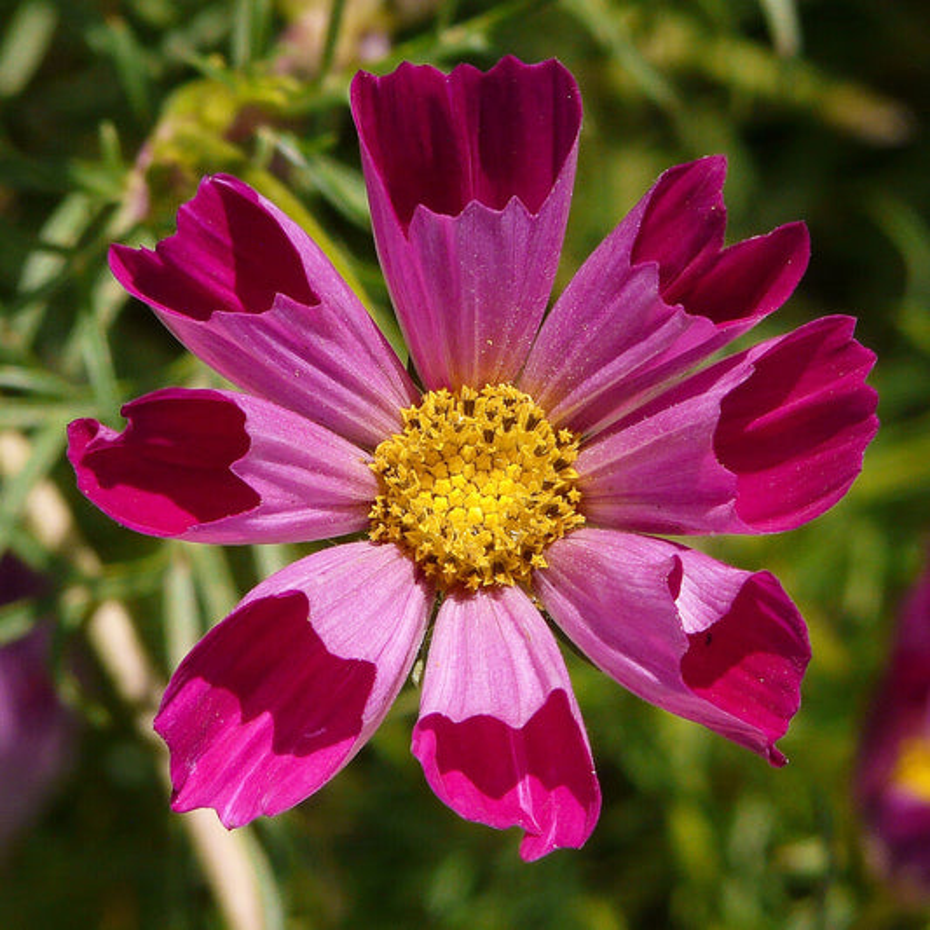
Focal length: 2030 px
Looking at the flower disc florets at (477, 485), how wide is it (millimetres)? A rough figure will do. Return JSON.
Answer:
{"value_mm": 19}
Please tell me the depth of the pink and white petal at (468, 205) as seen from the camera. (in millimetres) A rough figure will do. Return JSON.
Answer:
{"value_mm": 165}
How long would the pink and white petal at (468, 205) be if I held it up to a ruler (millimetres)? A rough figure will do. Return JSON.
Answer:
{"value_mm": 26}
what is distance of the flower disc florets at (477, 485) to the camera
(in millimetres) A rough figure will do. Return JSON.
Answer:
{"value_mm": 180}
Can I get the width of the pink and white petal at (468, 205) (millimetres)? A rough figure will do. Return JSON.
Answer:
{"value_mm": 16}
